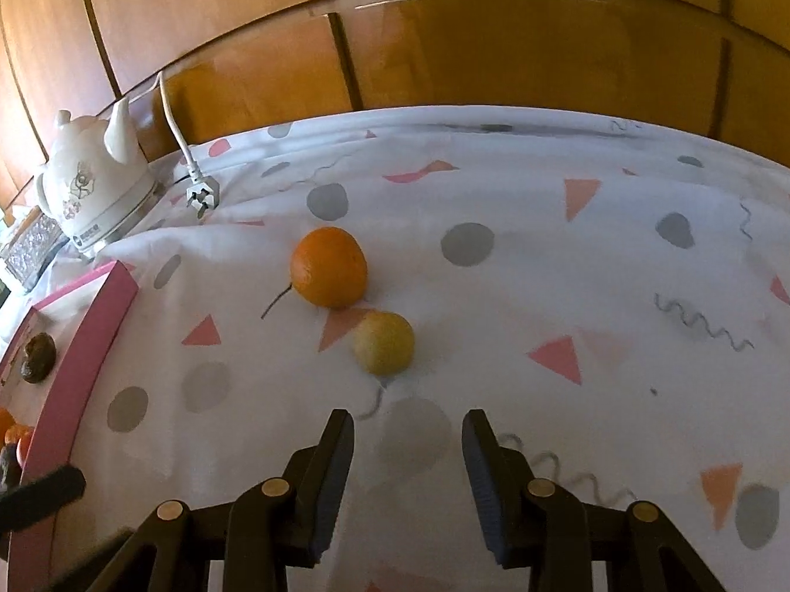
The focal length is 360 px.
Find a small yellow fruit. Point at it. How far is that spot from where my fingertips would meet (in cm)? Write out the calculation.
Where the fingertips would meet: at (409, 421), depth ≈ 12.9 cm
Small yellow fruit: at (385, 342), depth ≈ 14.4 cm
Forward = object depth − fingertip depth = 14.4 − 12.9 = 1.5 cm
Right of the fingertips ≈ -0.9 cm
Down from the fingertips ≈ -2.8 cm
Total distance = √(forward² + right² + down²) = √(1.5² + (-0.9)² + (-2.8)²) = 3.3 cm
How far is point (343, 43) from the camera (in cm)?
27.9
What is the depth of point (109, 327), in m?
0.19
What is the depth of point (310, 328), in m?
0.18
